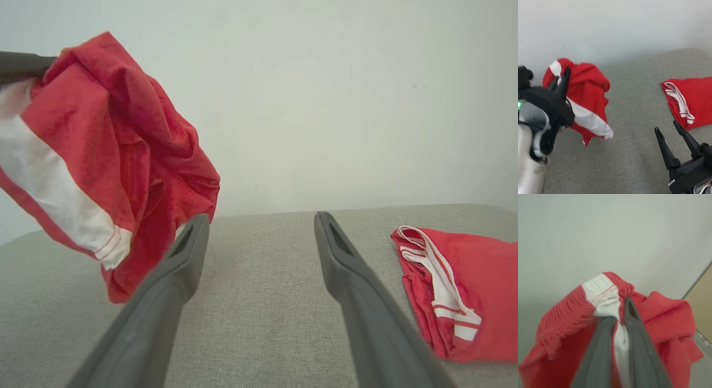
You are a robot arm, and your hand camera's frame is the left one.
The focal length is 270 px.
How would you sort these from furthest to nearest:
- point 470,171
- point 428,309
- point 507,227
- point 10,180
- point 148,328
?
point 470,171 → point 507,227 → point 428,309 → point 10,180 → point 148,328

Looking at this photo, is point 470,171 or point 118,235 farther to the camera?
point 470,171

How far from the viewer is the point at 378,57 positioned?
55.5 cm

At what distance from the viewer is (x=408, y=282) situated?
27.4cm

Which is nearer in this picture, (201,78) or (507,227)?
(507,227)

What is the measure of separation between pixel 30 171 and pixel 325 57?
0.57m

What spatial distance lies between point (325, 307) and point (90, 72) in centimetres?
28.4

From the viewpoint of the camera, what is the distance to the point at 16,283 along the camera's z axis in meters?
0.40

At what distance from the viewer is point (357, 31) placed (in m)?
0.55

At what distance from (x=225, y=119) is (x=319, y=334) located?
53.3 cm

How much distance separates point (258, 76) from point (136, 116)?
466 mm

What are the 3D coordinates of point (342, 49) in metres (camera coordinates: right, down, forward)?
(0.174, -0.302, 0.561)

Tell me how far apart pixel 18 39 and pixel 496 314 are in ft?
3.38

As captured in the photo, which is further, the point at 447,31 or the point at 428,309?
the point at 447,31

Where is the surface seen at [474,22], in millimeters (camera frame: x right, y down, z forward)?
(425, -340, 505)

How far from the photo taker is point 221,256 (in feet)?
1.26

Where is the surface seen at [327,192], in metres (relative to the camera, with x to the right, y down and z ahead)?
(0.174, -0.003, 0.669)

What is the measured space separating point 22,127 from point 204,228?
0.15 m

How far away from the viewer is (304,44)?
1.870 ft

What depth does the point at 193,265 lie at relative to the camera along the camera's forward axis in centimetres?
9.0

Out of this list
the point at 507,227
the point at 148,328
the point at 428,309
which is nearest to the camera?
the point at 148,328

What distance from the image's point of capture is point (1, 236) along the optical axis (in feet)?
2.97

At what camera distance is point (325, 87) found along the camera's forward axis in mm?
590
